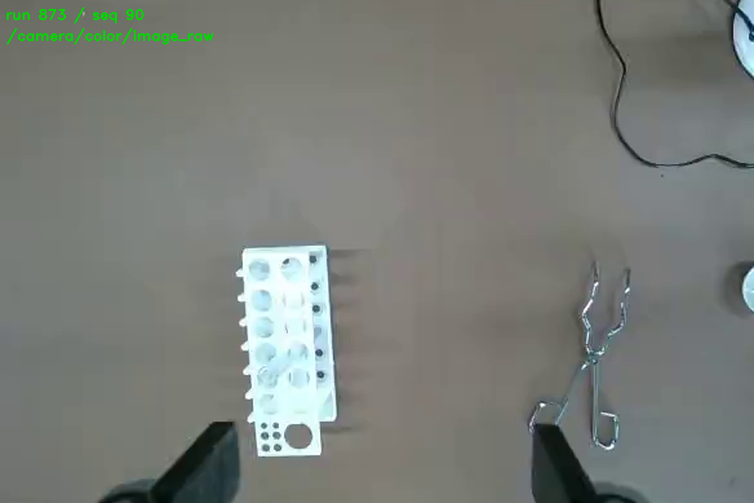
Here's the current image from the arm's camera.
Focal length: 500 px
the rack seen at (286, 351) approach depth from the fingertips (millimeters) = 364
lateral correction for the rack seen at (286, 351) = left
